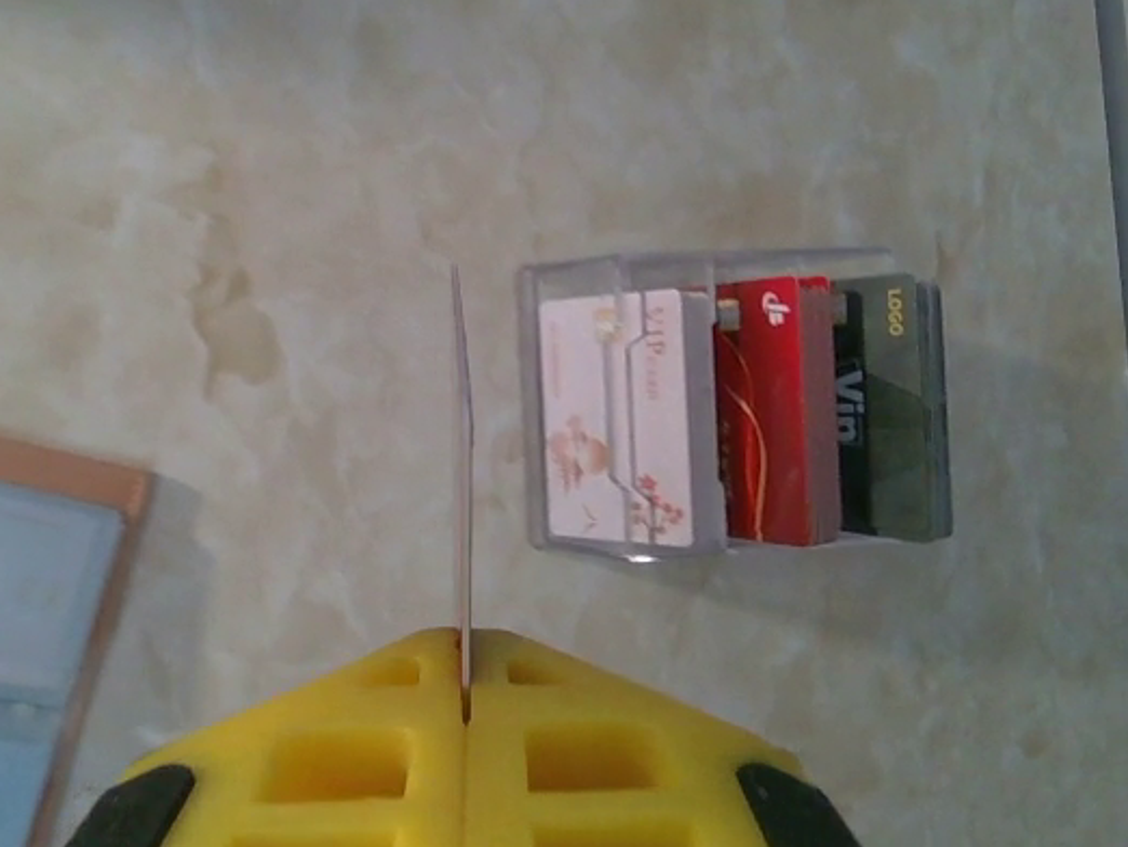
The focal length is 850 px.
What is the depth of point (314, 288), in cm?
29.9
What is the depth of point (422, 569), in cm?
30.7
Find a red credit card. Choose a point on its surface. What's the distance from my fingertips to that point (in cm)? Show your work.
Where the fingertips would meet: at (459, 676), depth ≈ 9.3 cm
Red credit card: at (779, 422), depth ≈ 28.4 cm
Ahead = object depth − fingertip depth = 28.4 − 9.3 = 19.1 cm
Right of the fingertips ≈ 10.8 cm
Down from the fingertips ≈ -1.3 cm
Total distance = √(ahead² + right² + down²) = √(19.1² + 10.8² + (-1.3)²) = 22.0 cm
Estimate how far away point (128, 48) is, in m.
0.282
